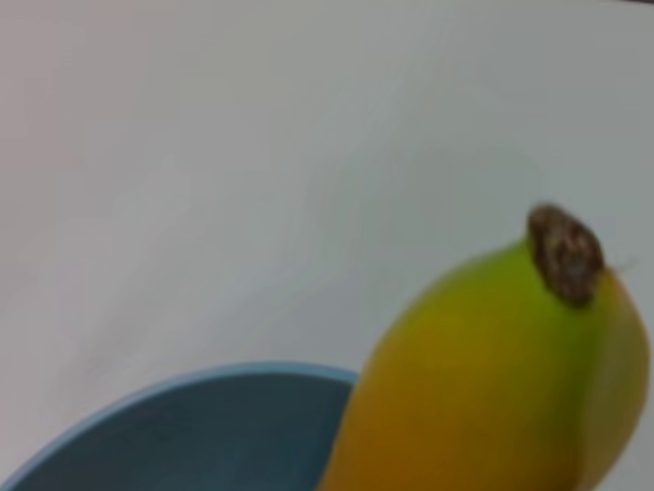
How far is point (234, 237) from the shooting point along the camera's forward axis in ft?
1.309

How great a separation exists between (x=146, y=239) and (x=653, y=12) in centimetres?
27.4

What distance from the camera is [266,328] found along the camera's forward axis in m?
0.362

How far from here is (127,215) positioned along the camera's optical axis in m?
0.423

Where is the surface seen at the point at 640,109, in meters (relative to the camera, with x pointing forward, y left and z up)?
(0.396, -0.144, 0.063)

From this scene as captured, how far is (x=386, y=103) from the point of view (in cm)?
43.6

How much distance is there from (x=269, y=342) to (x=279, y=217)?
0.068 m

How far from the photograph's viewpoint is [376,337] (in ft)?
1.138

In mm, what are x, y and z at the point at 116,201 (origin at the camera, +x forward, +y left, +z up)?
(432, 102, 21)

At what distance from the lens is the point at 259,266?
1.262 ft

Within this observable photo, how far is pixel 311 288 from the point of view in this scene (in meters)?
0.371

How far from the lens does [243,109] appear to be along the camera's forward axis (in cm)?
45.6

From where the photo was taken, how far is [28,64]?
0.523 m

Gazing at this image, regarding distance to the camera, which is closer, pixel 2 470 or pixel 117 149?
pixel 2 470

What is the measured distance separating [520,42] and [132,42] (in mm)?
224

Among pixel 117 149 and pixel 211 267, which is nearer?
pixel 211 267

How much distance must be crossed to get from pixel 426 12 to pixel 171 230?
186mm

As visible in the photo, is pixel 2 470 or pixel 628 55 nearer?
pixel 2 470

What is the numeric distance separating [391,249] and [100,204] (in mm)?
151

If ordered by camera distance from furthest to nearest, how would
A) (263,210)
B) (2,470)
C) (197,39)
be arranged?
(197,39) > (263,210) > (2,470)

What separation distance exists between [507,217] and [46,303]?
0.677ft

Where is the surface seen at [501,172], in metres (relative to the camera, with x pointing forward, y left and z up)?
(0.389, -0.078, 0.033)

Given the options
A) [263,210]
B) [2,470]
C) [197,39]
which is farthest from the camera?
[197,39]
